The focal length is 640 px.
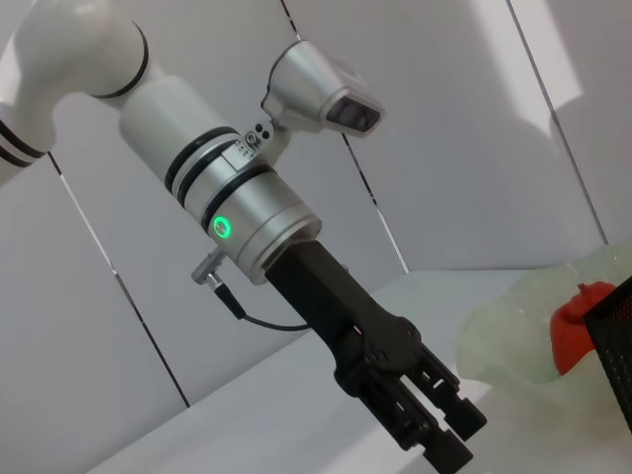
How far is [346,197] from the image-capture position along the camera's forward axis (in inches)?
40.35

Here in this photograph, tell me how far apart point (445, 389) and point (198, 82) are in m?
0.685

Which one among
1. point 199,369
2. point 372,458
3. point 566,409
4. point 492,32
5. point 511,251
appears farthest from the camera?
point 199,369

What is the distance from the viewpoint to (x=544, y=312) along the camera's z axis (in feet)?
1.906

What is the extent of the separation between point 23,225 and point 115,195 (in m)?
0.123

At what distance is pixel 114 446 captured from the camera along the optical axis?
0.899 metres

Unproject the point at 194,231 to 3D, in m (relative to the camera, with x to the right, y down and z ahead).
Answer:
(-0.179, -0.009, 0.943)

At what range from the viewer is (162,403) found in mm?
929

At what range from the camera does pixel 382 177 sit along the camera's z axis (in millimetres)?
986

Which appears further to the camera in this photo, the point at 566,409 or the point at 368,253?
the point at 368,253

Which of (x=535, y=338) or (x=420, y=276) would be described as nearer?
(x=535, y=338)

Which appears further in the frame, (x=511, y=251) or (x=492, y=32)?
(x=511, y=251)

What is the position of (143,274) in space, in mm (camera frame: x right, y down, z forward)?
(-247, 54, 920)

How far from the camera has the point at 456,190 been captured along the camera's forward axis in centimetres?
84.9

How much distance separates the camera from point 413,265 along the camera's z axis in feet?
3.404

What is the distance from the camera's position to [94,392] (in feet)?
2.934

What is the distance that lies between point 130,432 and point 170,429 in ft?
0.296

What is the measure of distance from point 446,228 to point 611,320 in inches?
21.83

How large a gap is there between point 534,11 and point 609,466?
424 mm

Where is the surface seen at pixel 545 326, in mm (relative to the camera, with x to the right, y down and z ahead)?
(206, 80, 573)

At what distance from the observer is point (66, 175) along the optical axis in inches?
34.62

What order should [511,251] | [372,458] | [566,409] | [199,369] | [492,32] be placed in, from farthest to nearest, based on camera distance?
[199,369] > [511,251] > [492,32] > [372,458] > [566,409]

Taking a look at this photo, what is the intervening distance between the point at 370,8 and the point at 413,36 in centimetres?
8.1
